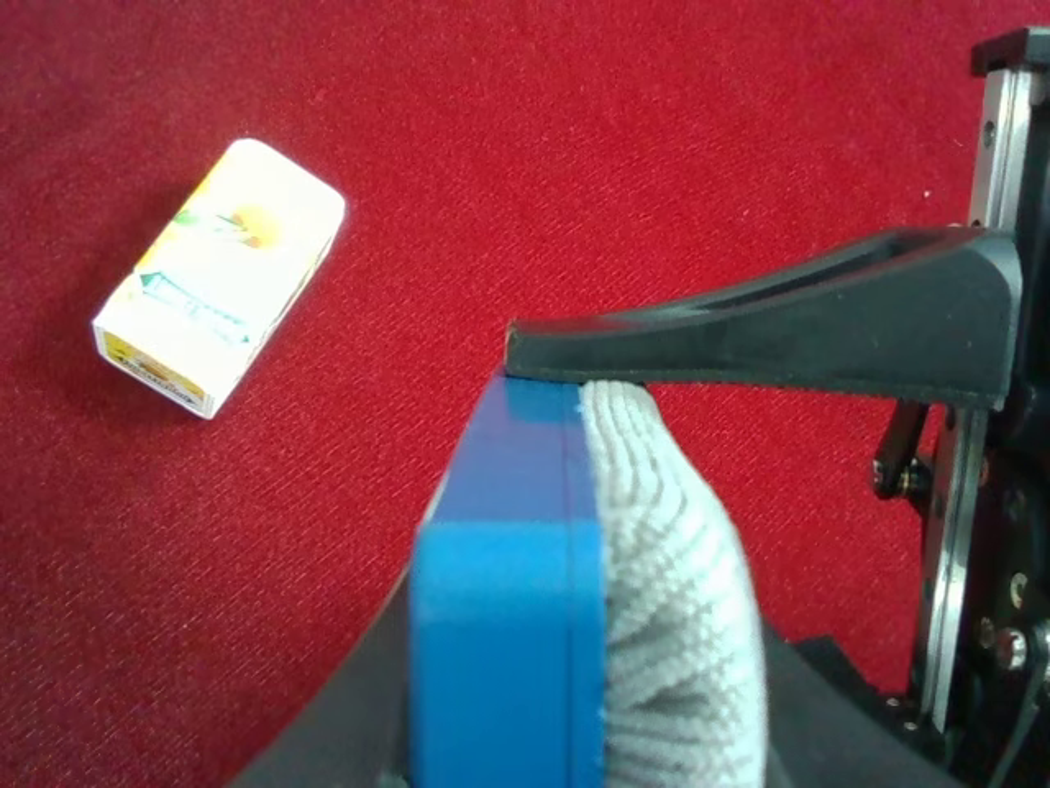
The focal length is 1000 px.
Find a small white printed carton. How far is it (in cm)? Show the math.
Pixel: (223, 271)
Edges: (144, 383), (296, 163)
Size in the image = √((296 − 144)² + (383 − 163)²) = 267 px
Physical size ≈ 8.6 cm
Depth = focal length × physical size / size in the image = 1000 × 8.6 / 267 = 32.2 cm
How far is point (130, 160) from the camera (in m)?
0.351
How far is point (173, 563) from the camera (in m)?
0.324
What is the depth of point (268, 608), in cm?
33.0
